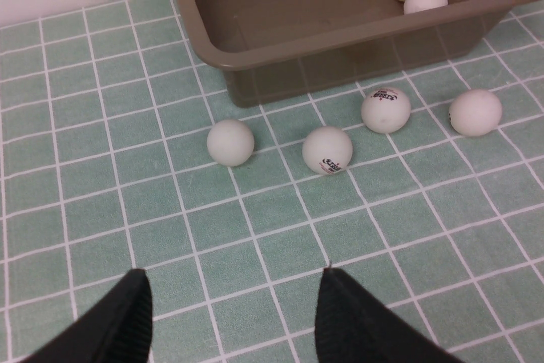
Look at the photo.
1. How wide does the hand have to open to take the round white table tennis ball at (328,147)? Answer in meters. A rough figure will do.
around 0.04m
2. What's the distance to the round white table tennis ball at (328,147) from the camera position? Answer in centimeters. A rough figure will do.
around 36cm
